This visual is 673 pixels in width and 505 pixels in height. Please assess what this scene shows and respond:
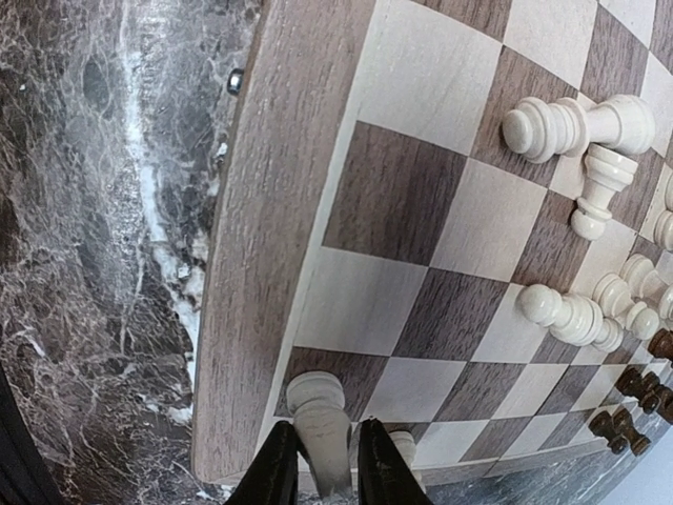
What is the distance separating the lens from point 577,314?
0.094 meters

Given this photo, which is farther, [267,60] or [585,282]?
[585,282]

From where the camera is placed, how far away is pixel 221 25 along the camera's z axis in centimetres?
8.2

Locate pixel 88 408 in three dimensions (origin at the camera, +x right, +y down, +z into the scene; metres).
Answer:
(-0.108, 0.070, 0.129)

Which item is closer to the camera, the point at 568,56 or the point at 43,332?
the point at 568,56

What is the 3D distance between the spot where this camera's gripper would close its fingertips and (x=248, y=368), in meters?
0.030

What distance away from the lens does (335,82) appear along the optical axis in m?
0.071

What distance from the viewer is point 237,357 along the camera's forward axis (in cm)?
9.7

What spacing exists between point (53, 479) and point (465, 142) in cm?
27.7

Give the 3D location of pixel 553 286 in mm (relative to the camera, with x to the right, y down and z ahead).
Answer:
(76, 11, 104)

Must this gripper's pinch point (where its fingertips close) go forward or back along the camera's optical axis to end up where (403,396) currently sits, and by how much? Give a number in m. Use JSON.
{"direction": "forward", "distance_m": 0.019}

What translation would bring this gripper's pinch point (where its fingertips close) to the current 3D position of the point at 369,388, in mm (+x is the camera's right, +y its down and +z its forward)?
(13, -9, 15)

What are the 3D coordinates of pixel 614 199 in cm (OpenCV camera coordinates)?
(9.7, -1.8, 9.4)

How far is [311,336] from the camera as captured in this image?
0.097 m

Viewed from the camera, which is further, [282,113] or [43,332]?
[43,332]

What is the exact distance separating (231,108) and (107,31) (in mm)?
46

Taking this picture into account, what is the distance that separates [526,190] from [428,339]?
0.052 meters

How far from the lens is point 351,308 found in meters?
0.095

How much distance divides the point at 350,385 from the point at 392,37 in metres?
0.097

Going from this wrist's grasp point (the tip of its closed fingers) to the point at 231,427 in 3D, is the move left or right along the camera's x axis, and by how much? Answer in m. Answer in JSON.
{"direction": "left", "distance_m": 0.032}

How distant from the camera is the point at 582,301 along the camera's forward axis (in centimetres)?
9.6

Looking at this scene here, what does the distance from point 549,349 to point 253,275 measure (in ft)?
0.368

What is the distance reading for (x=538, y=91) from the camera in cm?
7.7

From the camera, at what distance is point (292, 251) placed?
8.6cm
